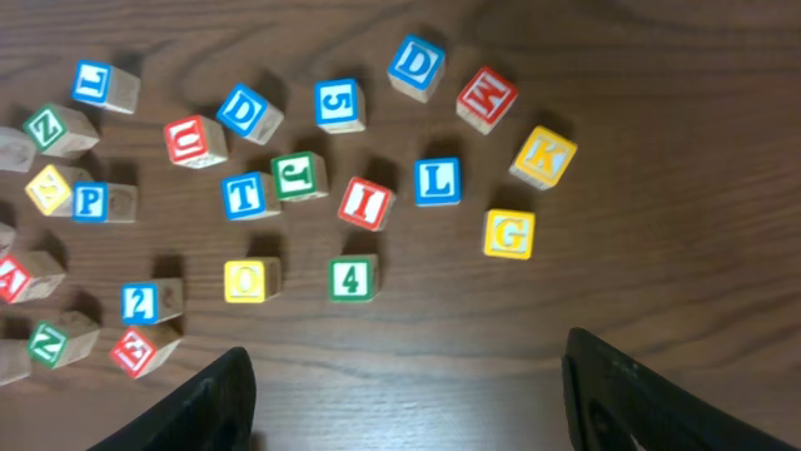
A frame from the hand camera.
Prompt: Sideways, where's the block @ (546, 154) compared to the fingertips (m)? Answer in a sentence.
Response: The lateral move that lines the hand up with the block @ (546, 154) is 0.097 m to the right.

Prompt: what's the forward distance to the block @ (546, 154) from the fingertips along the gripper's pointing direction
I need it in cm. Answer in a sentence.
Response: The forward offset of the block @ (546, 154) from the gripper's fingertips along the gripper's pointing direction is 18.9 cm.

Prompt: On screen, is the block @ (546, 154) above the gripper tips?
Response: Yes.

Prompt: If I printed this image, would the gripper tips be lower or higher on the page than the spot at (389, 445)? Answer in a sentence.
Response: The gripper tips are higher in the image.

